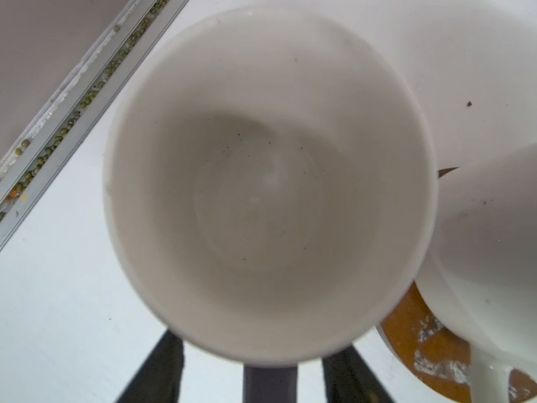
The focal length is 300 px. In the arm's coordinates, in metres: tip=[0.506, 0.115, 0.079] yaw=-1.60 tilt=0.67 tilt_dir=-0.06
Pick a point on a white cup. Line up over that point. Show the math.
White cup: at (499, 285)
Going straight down, the gripper lands at: (248, 342)
Offset right in the image ≈ 0.078 m
Offset up in the image ≈ 0.016 m
Image right, in the arm's axes = (cos(yaw), sin(yaw)) = (cos(-1.60), sin(-1.60)) = (-0.029, -1.000)
Image up, in the arm's axes = (-sin(yaw), cos(yaw)) = (1.000, -0.029)
Move = offset right × image right + offset up × image up = 0.078 × (-0.029, -1.000) + 0.016 × (1.000, -0.029) = (0.014, -0.078) m
Target = tip + move = (0.506, 0.115) + (0.014, -0.078) = (0.520, 0.037) m
Length of the move = √(0.014² + (-0.078)²) = 0.079 m
Lined up already (within 0.02 m)? 0.079 ≥ 0.02, so no
